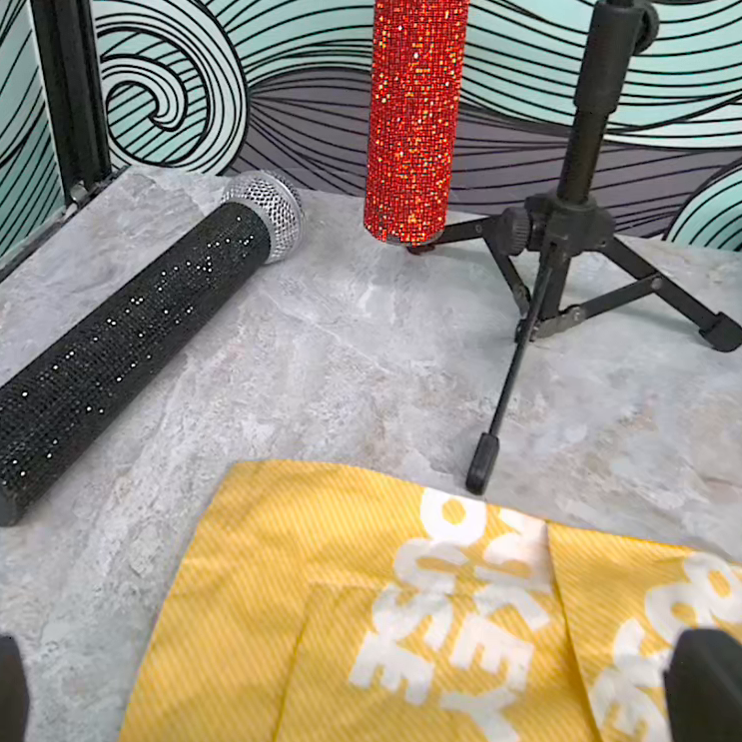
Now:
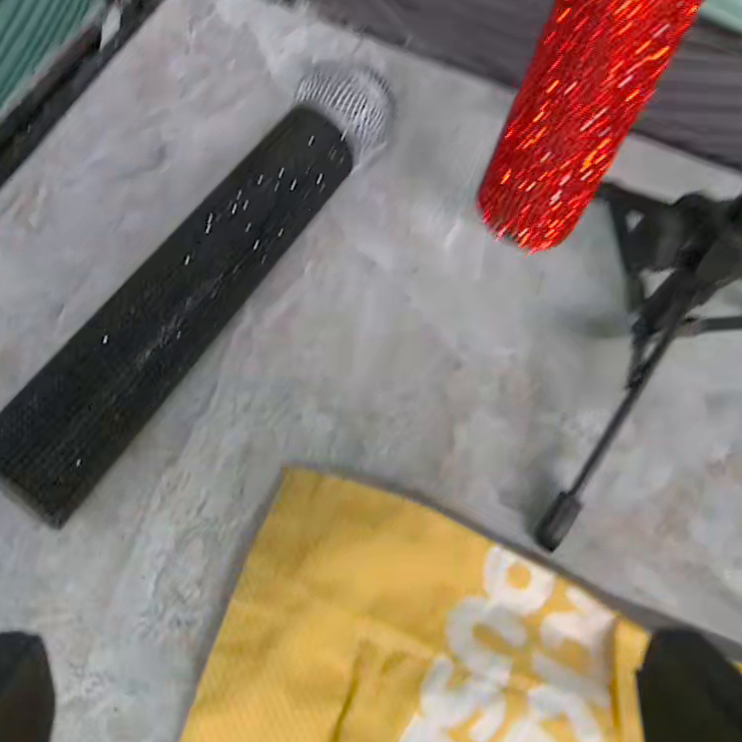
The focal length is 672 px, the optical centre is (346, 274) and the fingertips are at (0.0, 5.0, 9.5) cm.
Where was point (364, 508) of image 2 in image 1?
[304, 473]
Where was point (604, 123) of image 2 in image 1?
[431, 128]
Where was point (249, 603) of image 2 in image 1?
[198, 558]
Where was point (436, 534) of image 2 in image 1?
[373, 487]
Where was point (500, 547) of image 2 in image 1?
[432, 490]
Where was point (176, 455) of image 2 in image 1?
[128, 468]
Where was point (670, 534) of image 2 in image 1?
[593, 473]
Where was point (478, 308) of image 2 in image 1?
[395, 339]
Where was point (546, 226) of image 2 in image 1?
[415, 222]
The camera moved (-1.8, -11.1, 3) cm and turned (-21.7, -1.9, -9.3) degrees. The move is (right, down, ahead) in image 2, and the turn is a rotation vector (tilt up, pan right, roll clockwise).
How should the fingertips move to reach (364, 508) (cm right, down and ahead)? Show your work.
Same point in image 1: (304, 473)
Lens distortion: small
Corrected for the turn = (304, 473) rotated by (21.7, 1.9, 9.3) degrees = (318, 207)
Disparity in y = 207 - 508 = -301 px
Pixels from centre = 207 - 274 = -67 px
Depth = (focal length · move down - pixels from centre · move ahead) / disparity = (672 · (-11.1) - (-67) · 3) / (-301) = (-7459.2 - (-201)) / (-301) = -7258.2 / (-301) = 24.1 cm
Right of the camera ≈ 0.6 cm
Down from the camera ≈ 7.8 cm
Offset = (right, down, depth) - fingertips = (0.6, 7.8, 24.1) - (0.0, 5.0, 9.5) = (0.6, 2.8, 14.6) cm
Between the fingers? no
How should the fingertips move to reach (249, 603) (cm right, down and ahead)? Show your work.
Same point in image 1: (198, 558)
Lens distortion: small
Corrected for the turn = (198, 558) rotated by (21.7, 1.9, 9.3) degrees = (211, 265)
Disparity in y = 265 - 603 = -338 px
Pixels from centre = 265 - 274 = -9 px
Depth = (focal length · move down - pixels from centre · move ahead) / disparity = (672 · (-11.1) - (-9) · 3) / (-338) = (-7459.2 - (-27)) / (-338) = -7432.2 / (-338) = 22.0 cm
Right of the camera ≈ -3.2 cm
Down from the camera ≈ 10.1 cm
Offset = (right, down, depth) - fingertips = (-3.2, 10.1, 22.0) - (0.0, 5.0, 9.5) = (-3.2, 5.1, 12.5) cm
Between the fingers? no
